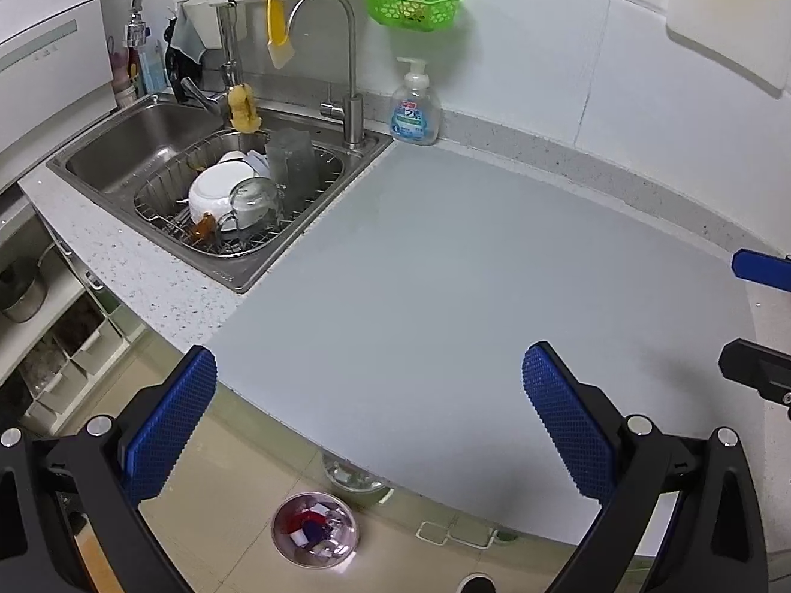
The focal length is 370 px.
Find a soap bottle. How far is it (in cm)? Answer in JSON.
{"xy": [415, 106], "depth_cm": 57.7}
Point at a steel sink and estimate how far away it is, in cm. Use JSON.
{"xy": [149, 139], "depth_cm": 87.7}
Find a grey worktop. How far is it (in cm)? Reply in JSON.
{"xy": [427, 289], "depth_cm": 40.2}
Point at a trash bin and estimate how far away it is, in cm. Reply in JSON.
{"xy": [314, 528], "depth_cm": 77.0}
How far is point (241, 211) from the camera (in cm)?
51.4
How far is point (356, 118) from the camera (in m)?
0.590
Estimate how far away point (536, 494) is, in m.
0.237
